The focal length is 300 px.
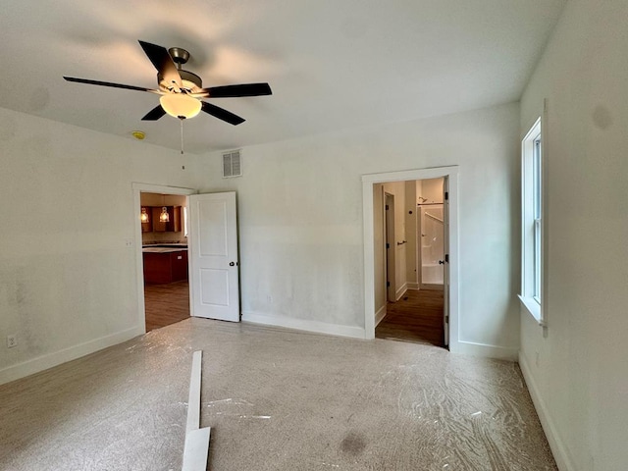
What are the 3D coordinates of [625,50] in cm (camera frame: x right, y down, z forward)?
(111, -66, 107)

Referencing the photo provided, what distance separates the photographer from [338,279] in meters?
3.94

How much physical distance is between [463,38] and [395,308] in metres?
4.10

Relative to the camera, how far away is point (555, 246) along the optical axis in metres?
1.82

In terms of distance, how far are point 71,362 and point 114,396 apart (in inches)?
47.0

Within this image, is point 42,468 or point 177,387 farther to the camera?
point 177,387

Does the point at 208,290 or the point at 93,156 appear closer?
the point at 93,156

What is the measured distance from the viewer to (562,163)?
5.63ft

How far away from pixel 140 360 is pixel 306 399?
2.00 metres

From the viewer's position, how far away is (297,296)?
420 centimetres

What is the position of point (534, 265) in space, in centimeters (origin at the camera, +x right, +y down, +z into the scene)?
(202, 27, 276)

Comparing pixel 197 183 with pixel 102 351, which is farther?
pixel 197 183

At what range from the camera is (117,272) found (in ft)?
12.6

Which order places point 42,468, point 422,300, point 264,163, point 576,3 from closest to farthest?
1. point 576,3
2. point 42,468
3. point 264,163
4. point 422,300

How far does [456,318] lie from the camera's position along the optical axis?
10.8 ft

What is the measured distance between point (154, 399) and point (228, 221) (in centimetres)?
257

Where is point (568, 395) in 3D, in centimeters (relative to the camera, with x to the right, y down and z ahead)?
(139, 87, 163)

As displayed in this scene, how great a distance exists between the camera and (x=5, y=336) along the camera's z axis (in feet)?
9.49

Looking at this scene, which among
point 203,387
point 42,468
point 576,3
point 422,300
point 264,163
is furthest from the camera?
point 422,300

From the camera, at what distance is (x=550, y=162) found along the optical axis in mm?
1923

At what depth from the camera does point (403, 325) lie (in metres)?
4.28

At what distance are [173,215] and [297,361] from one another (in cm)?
750

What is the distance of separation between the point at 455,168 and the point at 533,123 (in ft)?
2.84
